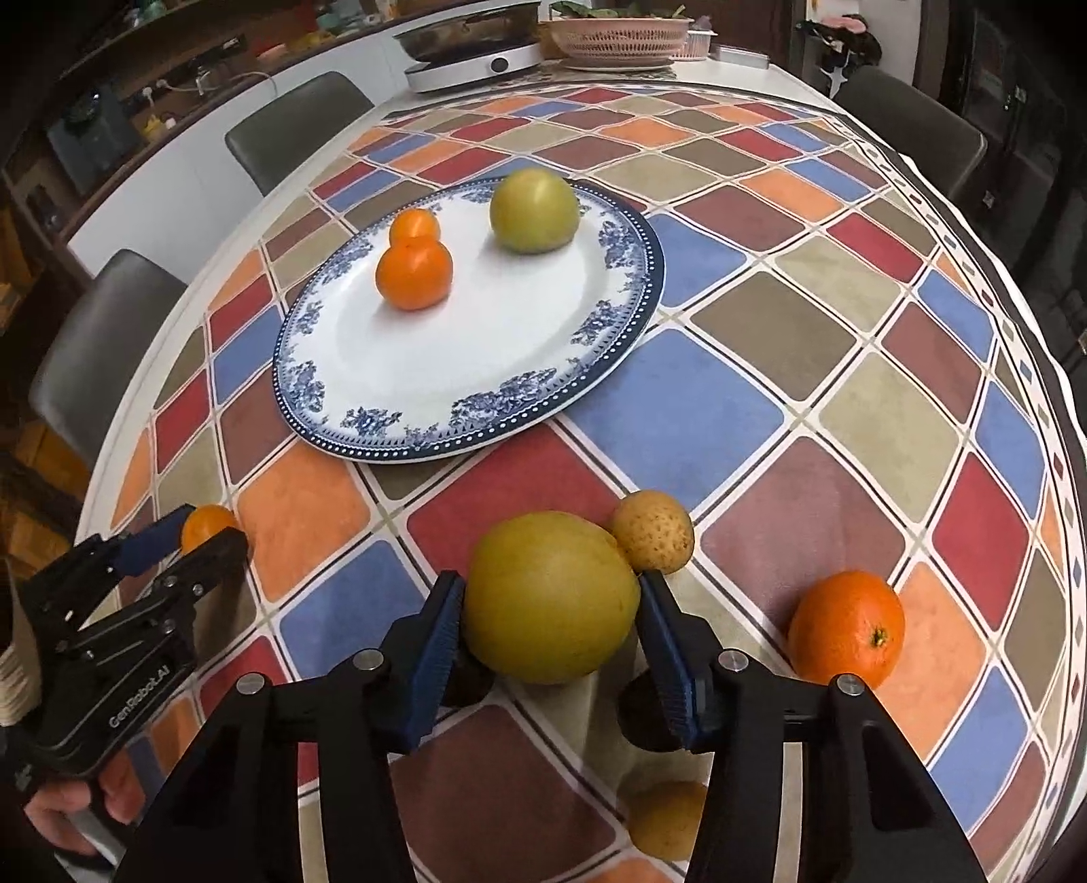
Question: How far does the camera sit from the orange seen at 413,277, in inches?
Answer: 7.1 inches.

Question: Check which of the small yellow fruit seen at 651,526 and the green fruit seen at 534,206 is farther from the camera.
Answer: The green fruit.

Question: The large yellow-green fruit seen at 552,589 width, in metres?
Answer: 0.043 metres.

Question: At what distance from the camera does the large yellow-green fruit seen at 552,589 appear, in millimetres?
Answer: 96 millimetres.

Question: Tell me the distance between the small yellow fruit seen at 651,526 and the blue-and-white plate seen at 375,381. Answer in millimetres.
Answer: 142 millimetres.

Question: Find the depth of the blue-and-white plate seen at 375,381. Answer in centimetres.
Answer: 18.4 centimetres.

